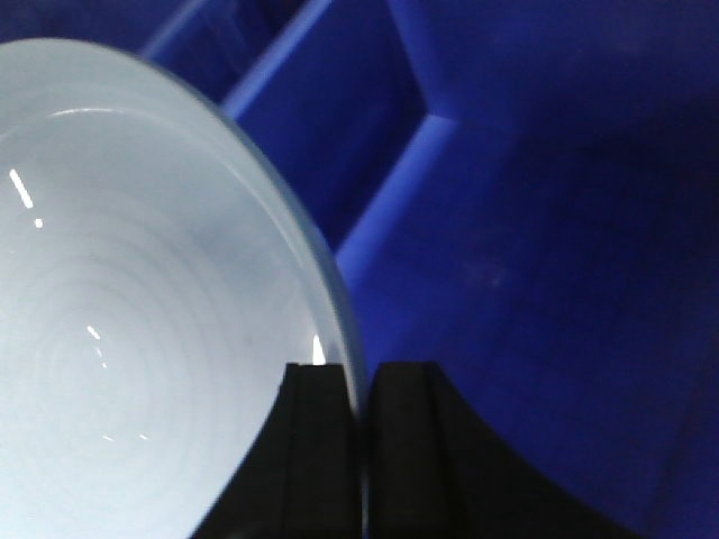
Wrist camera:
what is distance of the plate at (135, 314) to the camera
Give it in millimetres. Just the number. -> 148
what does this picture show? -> it's a close-up of a white round dish next to dark gripper fingers, with blurry blue surfaces behind.
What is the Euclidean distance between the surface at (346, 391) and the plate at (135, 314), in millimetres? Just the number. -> 75
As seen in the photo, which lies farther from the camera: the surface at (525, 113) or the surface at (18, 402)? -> surface at (525, 113)
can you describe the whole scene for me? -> a shiny white round dish fills much of the left side, cut off by the edge of the photo. behind it are deep blue surfaces that look like the inside of a bin or box, a bit out of focus. dark gripper fingers poke up from the bottom, right by the dish's rim.
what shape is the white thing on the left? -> it's round, with a smooth curved rim.
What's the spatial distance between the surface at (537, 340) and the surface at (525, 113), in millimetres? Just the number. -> 196
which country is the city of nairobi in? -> nairobi is in kenya.
